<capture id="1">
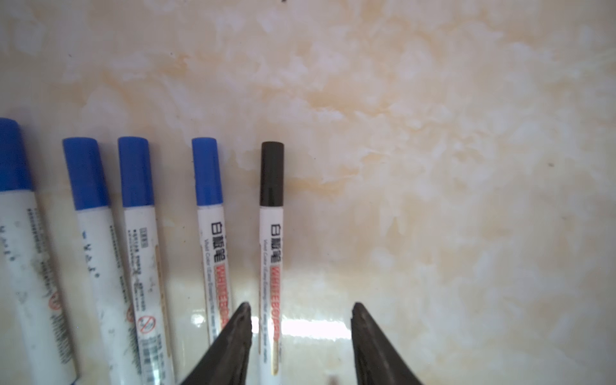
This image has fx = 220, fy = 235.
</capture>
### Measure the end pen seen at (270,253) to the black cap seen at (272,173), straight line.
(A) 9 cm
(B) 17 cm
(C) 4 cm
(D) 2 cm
(C) 4 cm

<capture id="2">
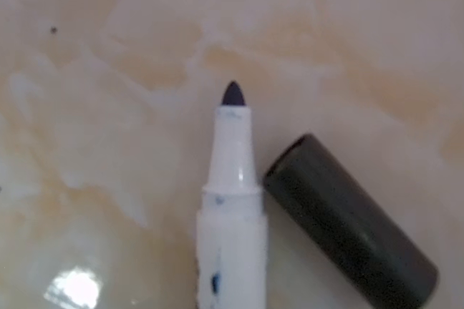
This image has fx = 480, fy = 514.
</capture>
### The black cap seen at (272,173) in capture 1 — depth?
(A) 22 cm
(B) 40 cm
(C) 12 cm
(C) 12 cm

